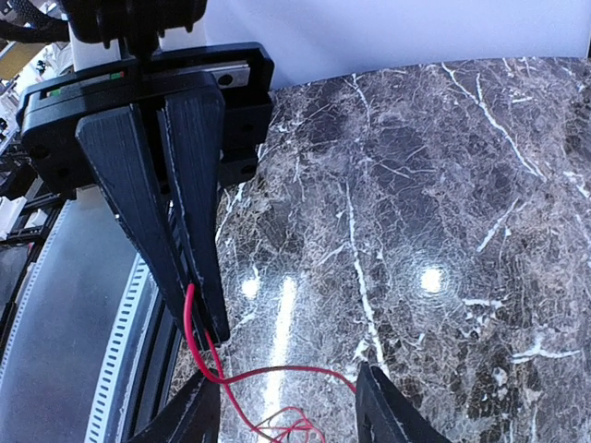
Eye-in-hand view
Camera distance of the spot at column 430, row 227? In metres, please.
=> 0.306m
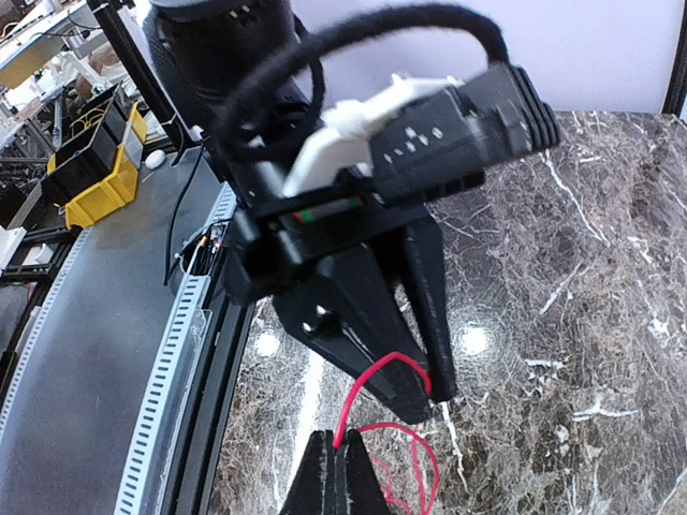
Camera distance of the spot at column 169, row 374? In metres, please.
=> 0.401m
